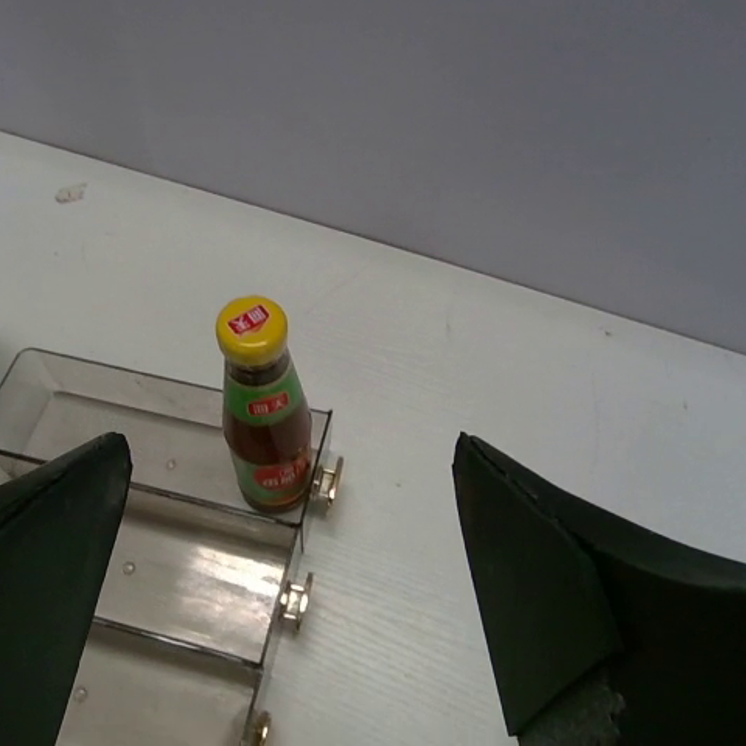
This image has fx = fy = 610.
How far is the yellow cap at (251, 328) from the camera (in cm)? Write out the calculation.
Real span ≈ 3.4 cm
Endpoints: (251, 296), (251, 366)
Span in pixels = 366 - 296 = 70 px
Distance from the camera = focal length × real span / span in pixels = 610 × 3.4 / 70 = 29.6 cm
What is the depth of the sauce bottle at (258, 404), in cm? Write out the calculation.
Real span ≈ 4.4 cm
Endpoints: (224, 407), (306, 400)
Span in pixels = √((306 - 224)² + (407 - 400)²) = 82 px
Distance from the camera = focal length × real span / span in pixels = 610 × 4.4 / 82 = 32.7 cm
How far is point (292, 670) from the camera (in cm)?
37.9
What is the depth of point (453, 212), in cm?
49.7
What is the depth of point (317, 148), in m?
0.496
